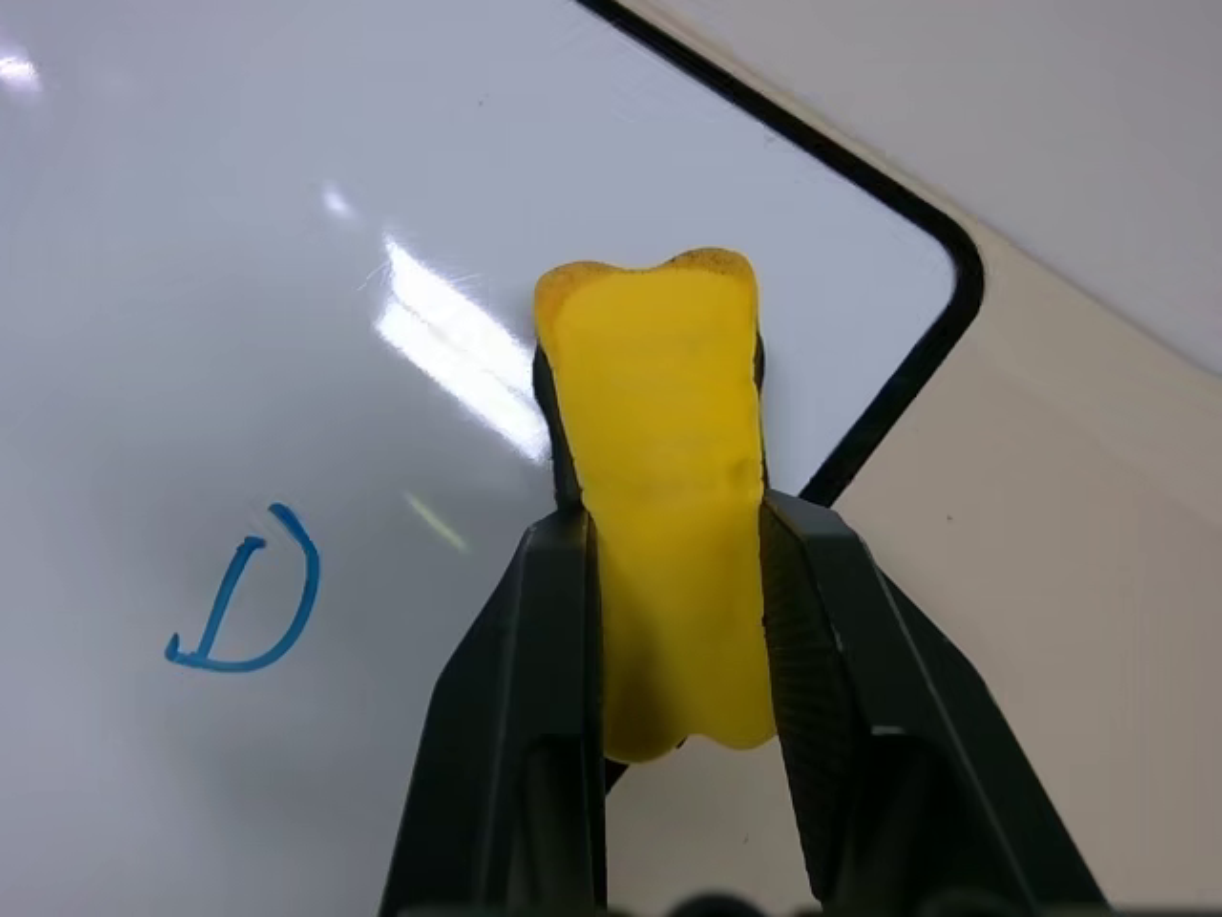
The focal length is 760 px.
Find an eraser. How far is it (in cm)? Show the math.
Pixel: (661, 516)
Edges: (642, 270), (694, 735)
Apparent size = sqrt((694 - 642)^2 + (735 - 270)^2) = 468 px
Actual size ≈ 6.2 cm
Distance from the camera = focal length * actual size / apparent size = 760 * 6.2 / 468 = 10.1 cm
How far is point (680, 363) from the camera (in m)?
0.10
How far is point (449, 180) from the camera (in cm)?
14.0
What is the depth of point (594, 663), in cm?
7.0
